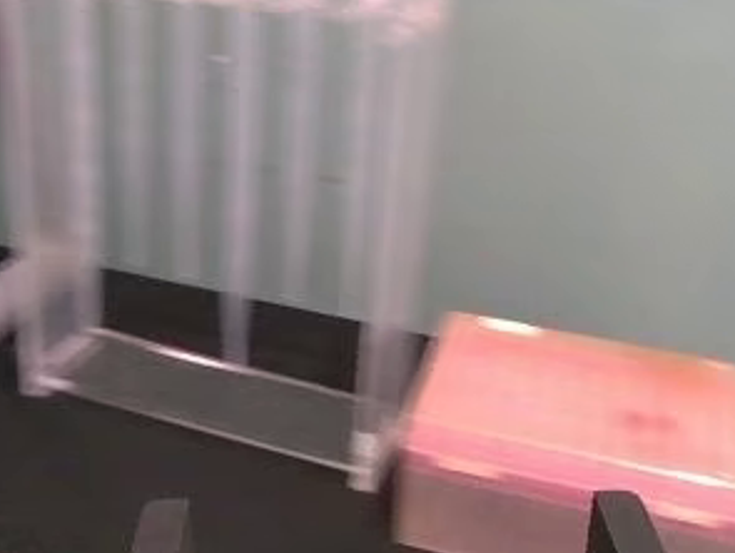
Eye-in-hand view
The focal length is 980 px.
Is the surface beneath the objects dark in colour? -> Yes, the surface beneath the objects is dark.
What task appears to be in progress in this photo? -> Possibly moving the gripper near a clear rack and a box; the exact task is unclear.
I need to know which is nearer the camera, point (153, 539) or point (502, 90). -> point (153, 539)
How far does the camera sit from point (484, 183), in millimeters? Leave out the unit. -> 762
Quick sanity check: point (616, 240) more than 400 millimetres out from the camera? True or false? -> true
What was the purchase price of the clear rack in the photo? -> Cannot be determined from the photo.
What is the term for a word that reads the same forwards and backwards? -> A palindrome.
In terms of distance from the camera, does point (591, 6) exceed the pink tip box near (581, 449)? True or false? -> true
